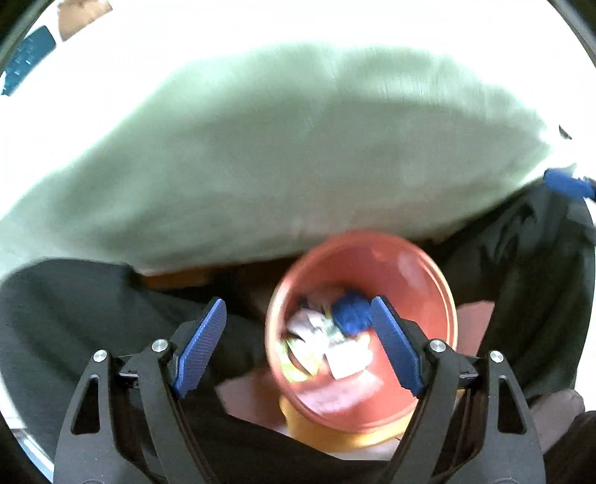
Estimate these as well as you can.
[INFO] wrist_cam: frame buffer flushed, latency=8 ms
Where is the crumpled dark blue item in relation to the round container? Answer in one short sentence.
The crumpled dark blue item is inside the round container.
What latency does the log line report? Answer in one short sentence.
The log line reports a latency of 8 ms.
How far into the scene is the spot at pixel (391, 101), counting from the camera in millimeters? Return JSON.
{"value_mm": 73}
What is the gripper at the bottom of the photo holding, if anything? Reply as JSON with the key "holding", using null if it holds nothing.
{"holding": null}
Distance between the green cushion at (279, 156) and the spot at pixel (152, 352) please
Report lengths in millimeters. Return JSON.
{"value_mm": 90}
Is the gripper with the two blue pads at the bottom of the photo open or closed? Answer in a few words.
It is open.
distance camera the spot at pixel (172, 127)
Report lengths in millimeters. Return JSON.
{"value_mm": 65}
Distance of the green cushion at (279, 156) from the lens in millimeters? Return JSON.
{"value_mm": 88}
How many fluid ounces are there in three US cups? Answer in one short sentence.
There are 24 US fluid ounces in three US cups.
